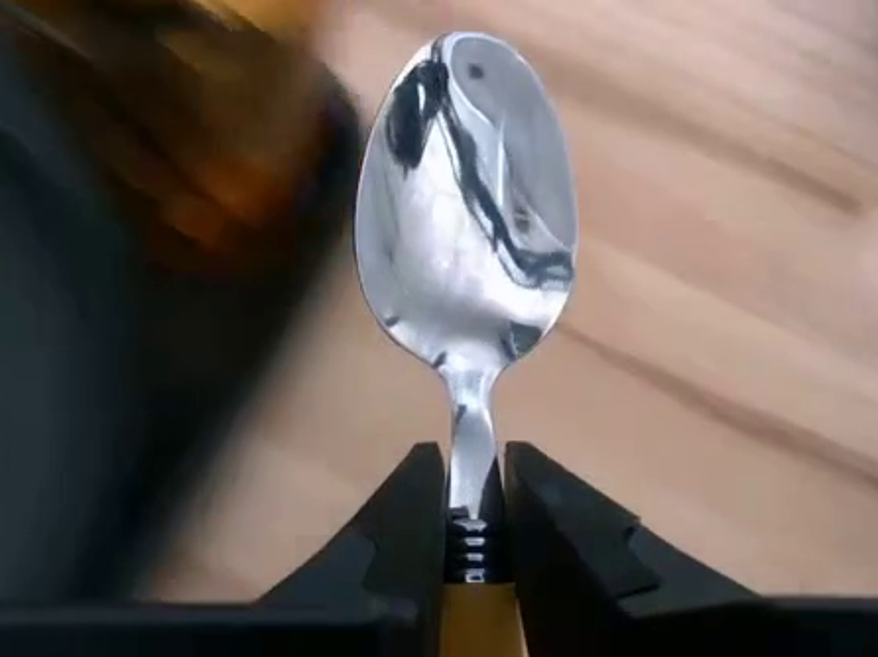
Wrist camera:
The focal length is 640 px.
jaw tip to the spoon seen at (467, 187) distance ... 5.0 centimeters
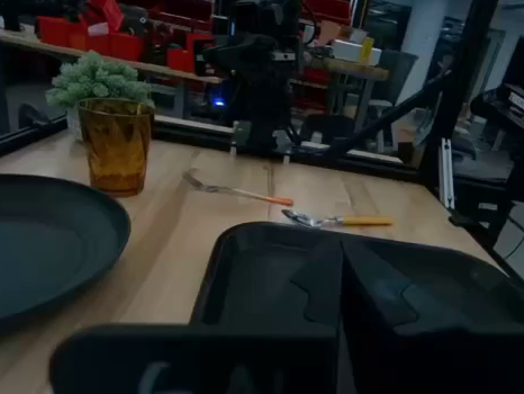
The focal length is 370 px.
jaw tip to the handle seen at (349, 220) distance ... 43.5 centimeters
